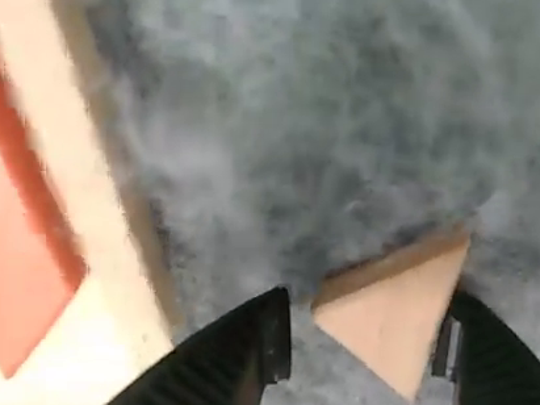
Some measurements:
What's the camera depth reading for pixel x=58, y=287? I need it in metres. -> about 0.111 meters
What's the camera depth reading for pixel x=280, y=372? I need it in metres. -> about 0.116 meters
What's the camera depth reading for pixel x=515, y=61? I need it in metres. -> about 0.084 meters
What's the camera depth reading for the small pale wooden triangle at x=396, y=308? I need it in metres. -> about 0.106 meters
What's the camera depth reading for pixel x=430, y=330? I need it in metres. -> about 0.108 meters
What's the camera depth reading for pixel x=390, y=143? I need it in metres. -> about 0.094 meters
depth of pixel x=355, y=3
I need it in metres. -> about 0.082 meters
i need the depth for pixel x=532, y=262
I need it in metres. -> about 0.106 meters
